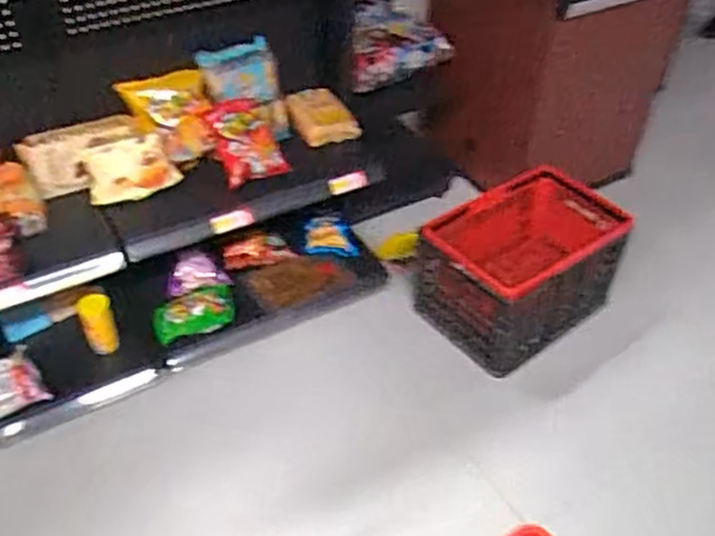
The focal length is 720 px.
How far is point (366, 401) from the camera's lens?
186.7cm

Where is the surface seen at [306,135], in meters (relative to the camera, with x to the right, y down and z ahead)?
(-0.133, -0.348, 1.878)

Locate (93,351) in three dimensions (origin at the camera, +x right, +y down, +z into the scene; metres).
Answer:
(-0.654, 0.206, 1.776)

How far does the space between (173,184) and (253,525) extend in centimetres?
83.9

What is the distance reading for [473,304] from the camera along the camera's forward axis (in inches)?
73.02

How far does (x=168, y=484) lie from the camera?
171.7 cm

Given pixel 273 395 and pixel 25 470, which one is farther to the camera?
pixel 273 395

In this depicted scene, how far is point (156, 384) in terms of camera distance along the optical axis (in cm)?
181.0

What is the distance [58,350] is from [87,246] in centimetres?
27.4

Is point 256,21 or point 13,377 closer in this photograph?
point 13,377

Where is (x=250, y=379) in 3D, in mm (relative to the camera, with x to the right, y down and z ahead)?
(-281, 293, 1888)

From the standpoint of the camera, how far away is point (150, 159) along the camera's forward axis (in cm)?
171.0

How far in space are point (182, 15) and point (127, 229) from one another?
53.5cm

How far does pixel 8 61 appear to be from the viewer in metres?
1.68

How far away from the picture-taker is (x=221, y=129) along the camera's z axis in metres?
1.76

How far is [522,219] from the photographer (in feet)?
6.30

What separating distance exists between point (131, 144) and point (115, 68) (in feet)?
0.90

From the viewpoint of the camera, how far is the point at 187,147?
1.78m

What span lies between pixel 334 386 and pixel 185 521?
492 millimetres

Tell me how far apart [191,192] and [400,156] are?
54.1cm
